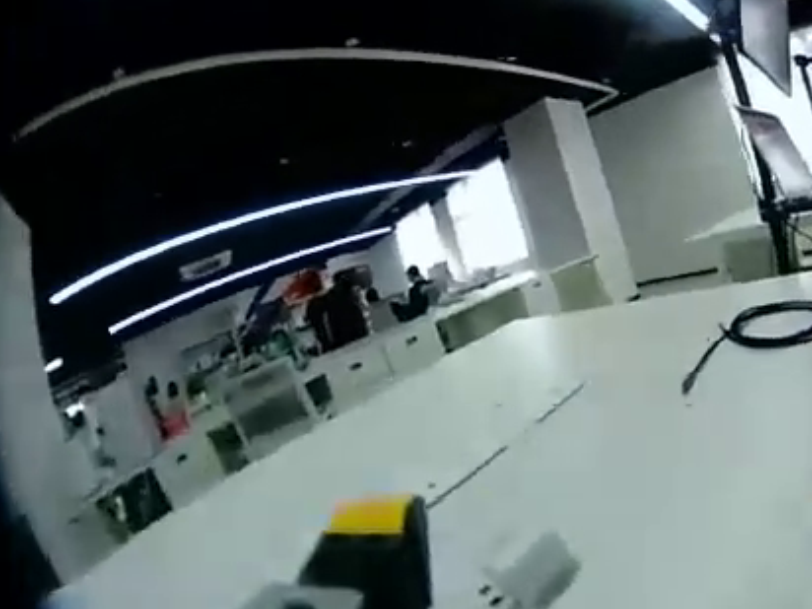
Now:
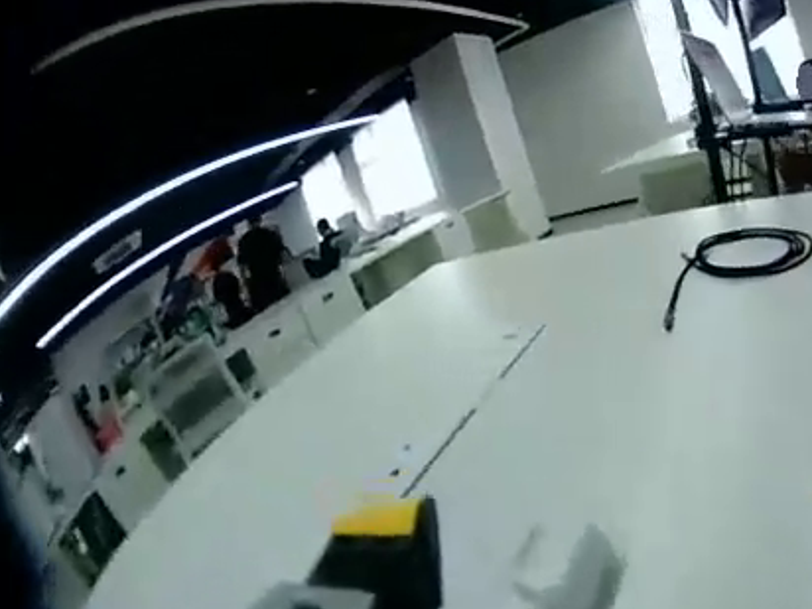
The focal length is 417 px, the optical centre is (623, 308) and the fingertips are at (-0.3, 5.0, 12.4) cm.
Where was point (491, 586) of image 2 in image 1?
[472, 579]
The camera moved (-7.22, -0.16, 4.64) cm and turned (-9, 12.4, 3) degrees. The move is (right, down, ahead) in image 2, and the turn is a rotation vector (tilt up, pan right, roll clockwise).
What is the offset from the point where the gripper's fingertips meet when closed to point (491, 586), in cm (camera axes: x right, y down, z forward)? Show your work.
Match in image 1: (472, 579)
Lens distortion: large, but it has little effect on this depth
Corrected for the turn = (472, 579) rotated by (9, -12.4, -3) degrees = (393, 525)
Shift in x = 393 - 491 = -98 px
Pixels from centre = 393 - 623 = -230 px
Depth = (focal length · move right - pixels from centre · move ahead) / shift = (417 · (-7.22) - (-230) · 4.64) / (-98) = (-3010.74 - (-1067.2)) / (-98) = -1943.54 / (-98) = 19.8 cm
Right of the camera ≈ -7.8 cm
Down from the camera ≈ 16.5 cm
Offset = (right, down, depth) - fingertips = (-7.8, 16.5, 19.8) - (-0.3, 5.0, 12.4) = (-7.5, 11.5, 7.4) cm
Would closing now pinch that exact spot? no
